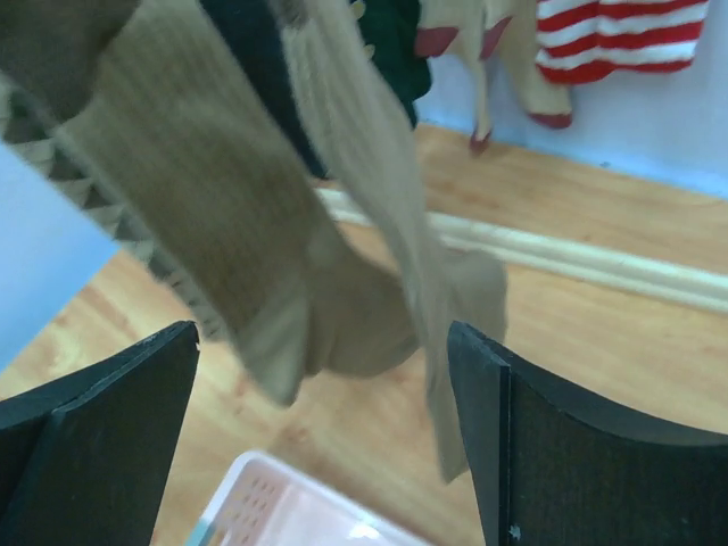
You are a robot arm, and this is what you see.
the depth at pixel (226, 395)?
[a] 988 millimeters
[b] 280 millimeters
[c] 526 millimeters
[c] 526 millimeters
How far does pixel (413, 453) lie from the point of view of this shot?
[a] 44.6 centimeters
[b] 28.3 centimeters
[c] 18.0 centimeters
[a] 44.6 centimeters
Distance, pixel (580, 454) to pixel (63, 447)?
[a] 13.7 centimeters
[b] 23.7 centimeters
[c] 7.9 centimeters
[c] 7.9 centimeters
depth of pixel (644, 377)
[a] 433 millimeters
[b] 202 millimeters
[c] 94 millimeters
[a] 433 millimeters
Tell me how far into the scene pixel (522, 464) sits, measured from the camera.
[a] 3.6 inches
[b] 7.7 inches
[a] 3.6 inches
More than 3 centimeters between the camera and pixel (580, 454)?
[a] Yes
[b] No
[a] Yes
